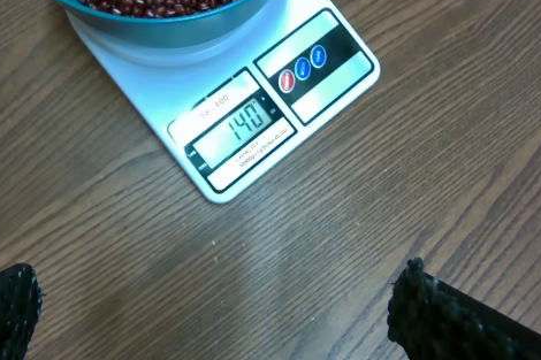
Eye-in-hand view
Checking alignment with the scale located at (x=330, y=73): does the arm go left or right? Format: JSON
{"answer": "right"}
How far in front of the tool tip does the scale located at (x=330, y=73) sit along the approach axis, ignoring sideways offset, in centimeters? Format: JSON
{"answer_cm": 18.2}
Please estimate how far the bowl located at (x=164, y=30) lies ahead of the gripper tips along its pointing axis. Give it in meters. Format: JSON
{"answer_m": 0.117}
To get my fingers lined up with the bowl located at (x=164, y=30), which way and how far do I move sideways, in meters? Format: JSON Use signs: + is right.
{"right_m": -0.028}
